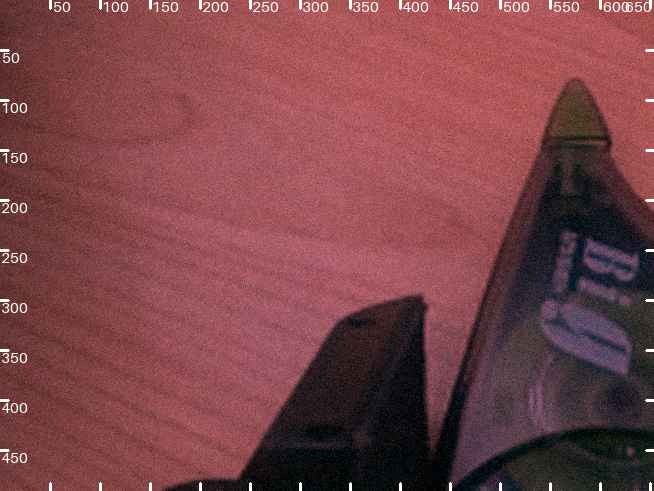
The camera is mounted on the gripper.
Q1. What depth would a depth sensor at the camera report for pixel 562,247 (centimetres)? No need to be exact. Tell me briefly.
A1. Looks like 9 centimeters.

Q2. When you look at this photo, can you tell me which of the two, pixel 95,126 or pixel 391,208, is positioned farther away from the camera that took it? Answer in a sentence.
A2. Pixel 95,126 lies farther out.

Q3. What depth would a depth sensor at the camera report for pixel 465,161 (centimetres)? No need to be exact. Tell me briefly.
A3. 13 centimeters, roughly.

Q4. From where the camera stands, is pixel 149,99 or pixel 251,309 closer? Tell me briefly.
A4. Going with pixel 251,309.

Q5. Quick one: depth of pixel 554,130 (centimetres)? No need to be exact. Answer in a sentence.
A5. It's 11 centimeters away.

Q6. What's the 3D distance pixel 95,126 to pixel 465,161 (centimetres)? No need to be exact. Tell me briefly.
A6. 6 centimeters or so.

